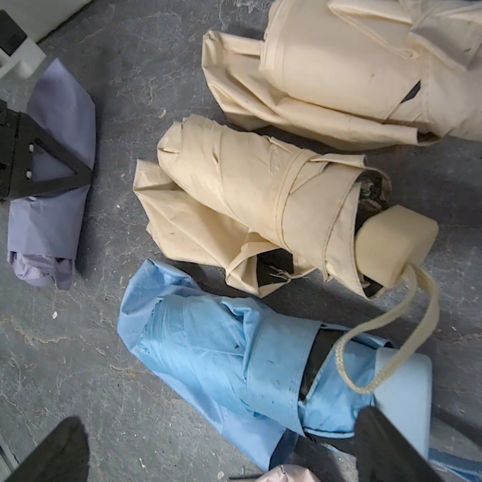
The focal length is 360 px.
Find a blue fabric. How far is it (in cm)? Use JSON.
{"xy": [220, 346], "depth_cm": 21.0}
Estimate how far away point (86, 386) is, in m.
0.342
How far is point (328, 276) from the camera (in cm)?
20.3
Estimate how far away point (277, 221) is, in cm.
19.8
